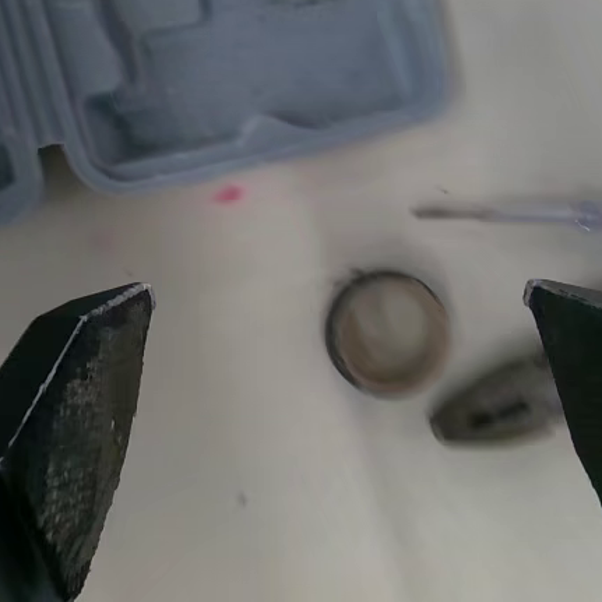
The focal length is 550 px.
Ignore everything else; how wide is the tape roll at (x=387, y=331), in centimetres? I'd say 4.2 cm.
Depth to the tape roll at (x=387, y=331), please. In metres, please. 0.178 m.
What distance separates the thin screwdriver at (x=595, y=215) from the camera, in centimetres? 18.9 cm from the camera.
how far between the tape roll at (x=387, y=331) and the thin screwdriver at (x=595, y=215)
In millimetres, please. That's roughly 84 mm.
